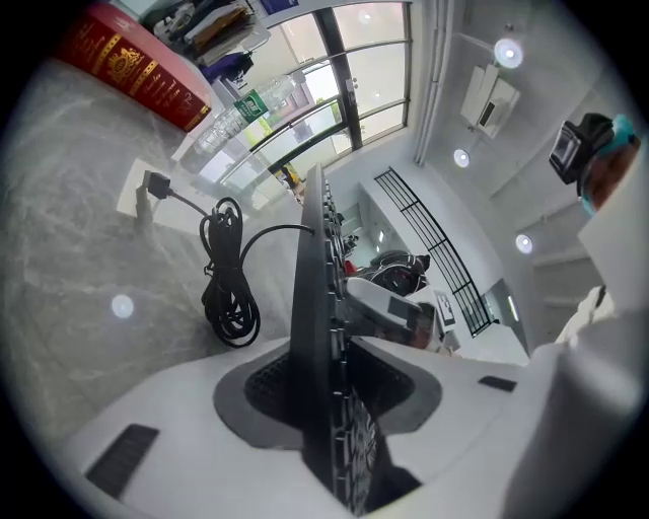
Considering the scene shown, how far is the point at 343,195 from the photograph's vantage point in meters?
5.009

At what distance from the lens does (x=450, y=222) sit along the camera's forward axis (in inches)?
159.62

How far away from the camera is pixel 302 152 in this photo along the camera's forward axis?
323.9cm

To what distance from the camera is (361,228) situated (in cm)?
637.6

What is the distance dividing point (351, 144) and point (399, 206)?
240.8 cm

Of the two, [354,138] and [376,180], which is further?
[376,180]

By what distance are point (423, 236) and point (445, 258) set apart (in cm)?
96.4

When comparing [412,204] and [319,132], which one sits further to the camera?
[412,204]

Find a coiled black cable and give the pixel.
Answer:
(225, 285)

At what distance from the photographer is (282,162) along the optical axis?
319.8 centimetres

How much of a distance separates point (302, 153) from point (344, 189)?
6.176ft

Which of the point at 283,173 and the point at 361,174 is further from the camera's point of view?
the point at 361,174

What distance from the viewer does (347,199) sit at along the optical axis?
5312 millimetres

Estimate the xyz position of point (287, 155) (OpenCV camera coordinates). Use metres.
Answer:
(-0.928, -2.496, 3.121)

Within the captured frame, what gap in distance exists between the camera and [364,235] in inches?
248.23

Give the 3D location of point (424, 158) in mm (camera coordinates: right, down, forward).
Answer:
(3439, -3653, 4280)

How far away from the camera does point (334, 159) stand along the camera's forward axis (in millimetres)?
3949

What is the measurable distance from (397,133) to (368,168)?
1.449 metres
